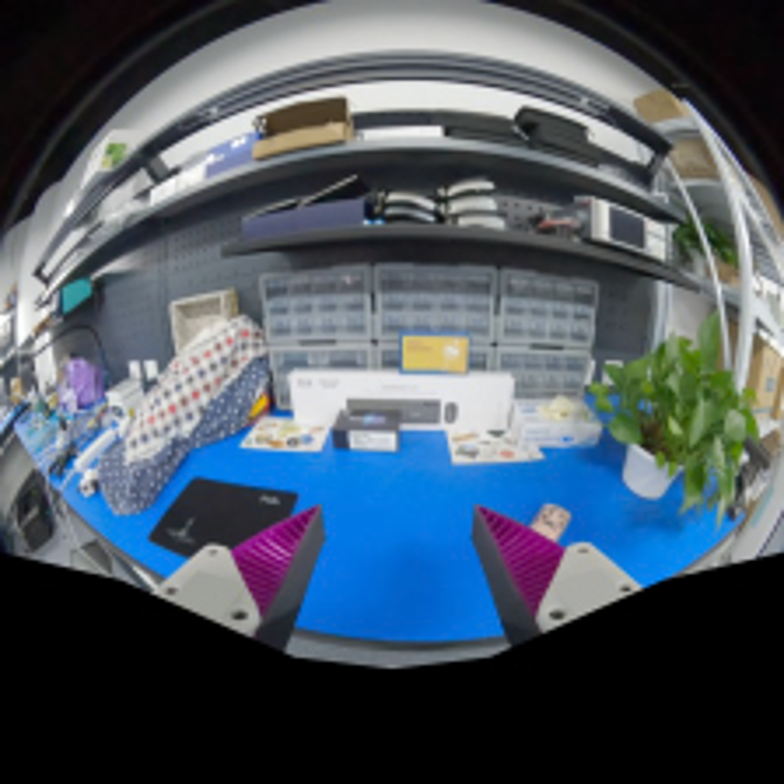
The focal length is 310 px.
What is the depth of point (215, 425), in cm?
66.9
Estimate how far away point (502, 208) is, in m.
0.712
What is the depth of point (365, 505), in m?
0.509
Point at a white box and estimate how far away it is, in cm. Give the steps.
Position in the image: (484, 400)
Endpoints: (292, 400), (509, 400)
Size in the image = 509 - 292 = 217 px
True size ≈ 53.1 cm
Distance = focal length * true size / size in the image = 310 * 53.1 / 217 = 75.9 cm
